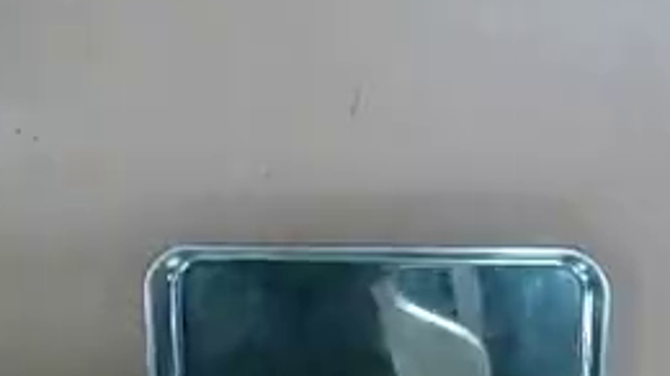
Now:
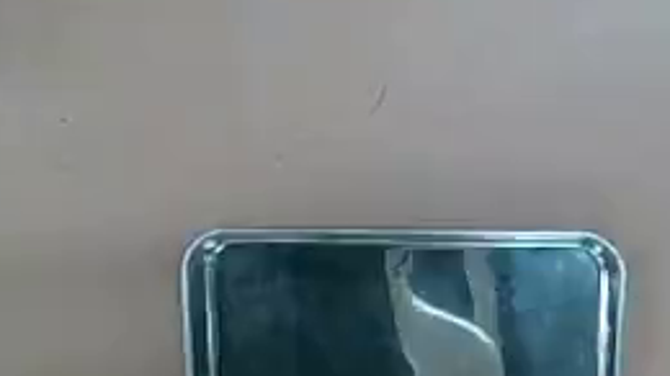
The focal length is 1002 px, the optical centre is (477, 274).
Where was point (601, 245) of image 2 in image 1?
[584, 263]
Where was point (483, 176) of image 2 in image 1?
[461, 189]
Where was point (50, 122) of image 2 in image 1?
[8, 132]
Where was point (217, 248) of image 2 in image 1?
[182, 266]
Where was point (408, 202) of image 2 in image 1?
[383, 216]
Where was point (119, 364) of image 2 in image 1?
out of view
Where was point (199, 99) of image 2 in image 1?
[164, 108]
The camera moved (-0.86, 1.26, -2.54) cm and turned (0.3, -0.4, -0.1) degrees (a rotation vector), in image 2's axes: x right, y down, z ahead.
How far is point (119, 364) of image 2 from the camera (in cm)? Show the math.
Match in image 1: out of view, so can't triangulate
Depth: about 62.5 cm
